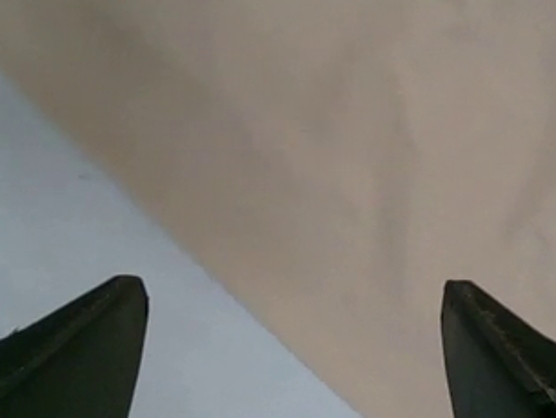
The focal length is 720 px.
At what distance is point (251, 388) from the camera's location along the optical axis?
1.242 ft

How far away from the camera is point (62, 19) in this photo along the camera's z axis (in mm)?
284

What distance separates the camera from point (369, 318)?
0.359 meters

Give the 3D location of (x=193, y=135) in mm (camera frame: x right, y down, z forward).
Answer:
(-36, -31, 308)

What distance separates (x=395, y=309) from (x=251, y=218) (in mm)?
89

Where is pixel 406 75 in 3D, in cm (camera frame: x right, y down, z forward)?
(5.4, -5.6, 29.7)

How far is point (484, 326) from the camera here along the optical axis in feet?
0.366

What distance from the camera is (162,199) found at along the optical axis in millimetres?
323

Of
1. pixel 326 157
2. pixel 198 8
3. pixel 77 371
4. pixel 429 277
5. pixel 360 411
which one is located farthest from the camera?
pixel 360 411

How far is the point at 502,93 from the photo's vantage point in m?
0.301

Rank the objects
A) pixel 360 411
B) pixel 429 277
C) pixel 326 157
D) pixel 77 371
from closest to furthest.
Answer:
pixel 77 371
pixel 326 157
pixel 429 277
pixel 360 411

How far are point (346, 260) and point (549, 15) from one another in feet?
0.464

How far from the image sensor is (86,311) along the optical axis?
0.403 feet

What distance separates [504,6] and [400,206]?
3.87 inches

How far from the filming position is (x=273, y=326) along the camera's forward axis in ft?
1.179

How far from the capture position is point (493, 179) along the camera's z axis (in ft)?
1.056

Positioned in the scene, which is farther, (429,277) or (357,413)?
(357,413)

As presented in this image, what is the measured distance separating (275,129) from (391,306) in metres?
0.112

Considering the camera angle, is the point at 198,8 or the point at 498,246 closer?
the point at 198,8

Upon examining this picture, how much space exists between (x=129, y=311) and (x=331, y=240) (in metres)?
0.201

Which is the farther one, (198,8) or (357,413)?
(357,413)

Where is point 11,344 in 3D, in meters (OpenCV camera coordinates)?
(-0.039, 0.020, 0.107)

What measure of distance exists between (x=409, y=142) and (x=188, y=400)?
18.2 cm
